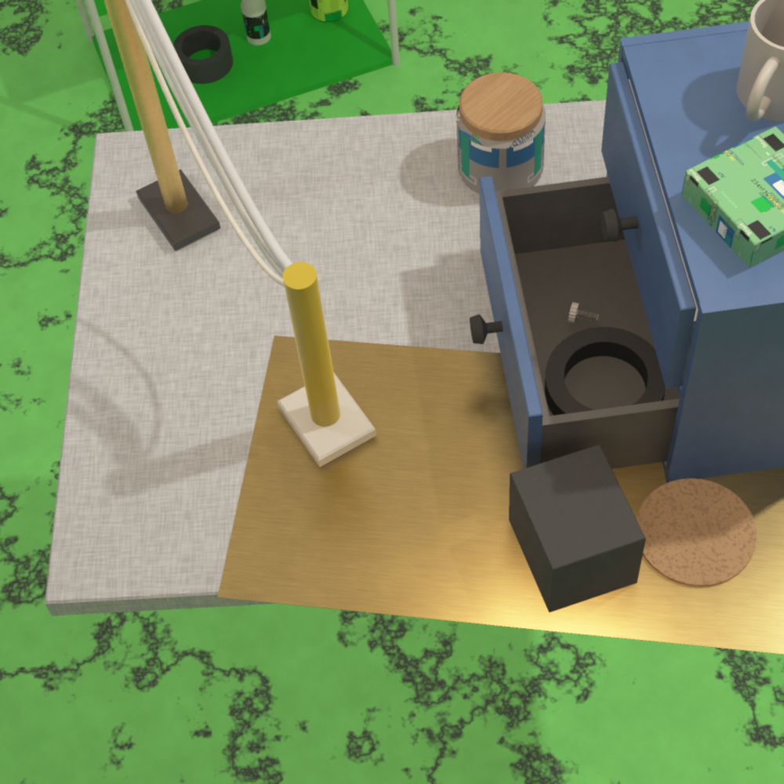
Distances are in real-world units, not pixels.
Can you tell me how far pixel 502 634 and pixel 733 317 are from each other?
3.623ft

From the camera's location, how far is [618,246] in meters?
1.401

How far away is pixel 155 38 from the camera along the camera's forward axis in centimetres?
116.1

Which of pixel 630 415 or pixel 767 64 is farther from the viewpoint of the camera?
pixel 630 415

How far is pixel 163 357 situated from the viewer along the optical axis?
4.523 feet

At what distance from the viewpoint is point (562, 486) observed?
117.8 centimetres

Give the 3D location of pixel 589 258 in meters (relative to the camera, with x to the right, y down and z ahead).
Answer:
(0.194, -0.131, 1.396)

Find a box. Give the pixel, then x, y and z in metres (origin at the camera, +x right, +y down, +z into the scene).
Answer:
(743,196), at (0.266, -0.148, 1.074)

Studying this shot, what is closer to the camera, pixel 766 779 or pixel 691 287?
pixel 691 287

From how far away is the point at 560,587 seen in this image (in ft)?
3.846

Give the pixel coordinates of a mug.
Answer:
(764,63)

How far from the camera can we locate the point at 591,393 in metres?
1.311

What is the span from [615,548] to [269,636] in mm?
1051

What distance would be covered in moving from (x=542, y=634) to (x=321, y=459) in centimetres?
88.8

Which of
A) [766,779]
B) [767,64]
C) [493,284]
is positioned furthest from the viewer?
[766,779]

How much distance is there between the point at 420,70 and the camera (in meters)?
2.716

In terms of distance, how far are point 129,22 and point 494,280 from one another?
0.397m

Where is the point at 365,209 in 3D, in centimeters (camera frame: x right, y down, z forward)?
(-2.7, -18.8, 146.4)

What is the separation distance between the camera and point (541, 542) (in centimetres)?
115.2
